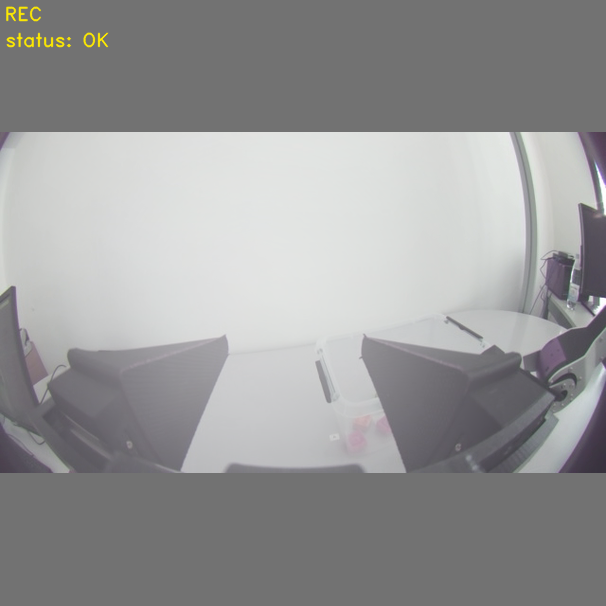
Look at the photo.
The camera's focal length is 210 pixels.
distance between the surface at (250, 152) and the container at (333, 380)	62 cm.
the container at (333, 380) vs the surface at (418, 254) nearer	The container at (333, 380).
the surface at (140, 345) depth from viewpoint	66 cm.
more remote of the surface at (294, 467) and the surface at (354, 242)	The surface at (354, 242).
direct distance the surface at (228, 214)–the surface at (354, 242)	39 cm.
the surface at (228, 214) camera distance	58 cm.
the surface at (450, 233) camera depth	65 cm.
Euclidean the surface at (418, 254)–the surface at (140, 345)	110 cm.
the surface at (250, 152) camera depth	54 cm.
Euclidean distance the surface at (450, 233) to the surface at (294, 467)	88 cm.
